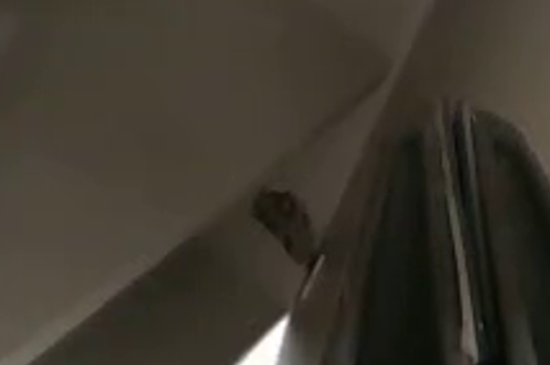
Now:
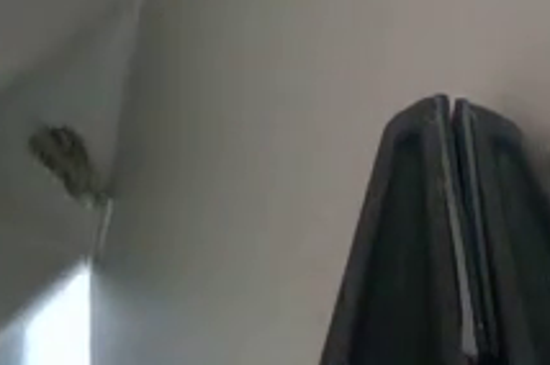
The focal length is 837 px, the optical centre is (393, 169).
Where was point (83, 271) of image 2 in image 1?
[280, 326]
